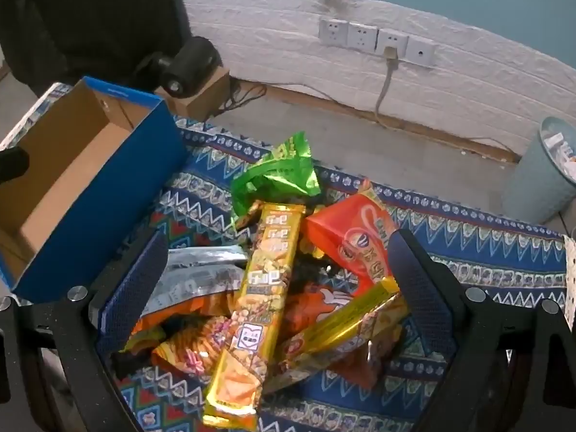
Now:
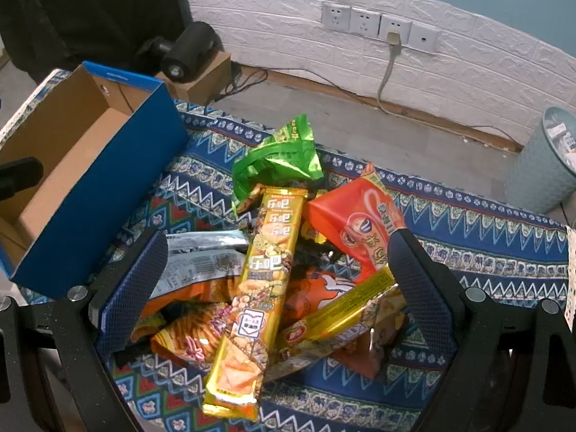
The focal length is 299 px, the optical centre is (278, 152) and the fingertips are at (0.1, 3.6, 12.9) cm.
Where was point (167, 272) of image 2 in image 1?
[167, 286]
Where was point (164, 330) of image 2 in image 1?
[164, 343]
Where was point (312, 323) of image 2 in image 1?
[310, 336]
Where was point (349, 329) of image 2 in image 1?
[346, 341]
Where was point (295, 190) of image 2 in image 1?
[293, 206]
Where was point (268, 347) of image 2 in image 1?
[267, 360]
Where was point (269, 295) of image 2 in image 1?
[267, 309]
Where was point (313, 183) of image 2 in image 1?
[311, 199]
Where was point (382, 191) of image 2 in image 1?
[379, 206]
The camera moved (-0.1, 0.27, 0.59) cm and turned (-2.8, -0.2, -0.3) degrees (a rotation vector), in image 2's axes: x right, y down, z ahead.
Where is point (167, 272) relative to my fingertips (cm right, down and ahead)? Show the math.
Same point in image 1: (167, 286)
Lens distortion: too large to triangulate
Depth by eye ≈ 22.1 cm
Right of the camera ≈ -9.2 cm
Down from the camera ≈ 9.9 cm
Offset = (right, down, depth) − fingertips = (-9.2, 9.9, 22.1) − (0.1, 3.6, 12.9) = (-9.3, 6.3, 9.2) cm
Is that point where the fingertips would close? no
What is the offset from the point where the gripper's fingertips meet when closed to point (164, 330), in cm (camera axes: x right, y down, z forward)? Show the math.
Same point in image 1: (164, 343)
Lens distortion: too large to triangulate
Depth by eye ≈ 24.1 cm
Right of the camera ≈ -11.3 cm
Down from the camera ≈ 17.5 cm
Offset = (right, down, depth) − fingertips = (-11.3, 17.5, 24.1) − (0.1, 3.6, 12.9) = (-11.4, 13.9, 11.2) cm
Is that point where the fingertips would close? no
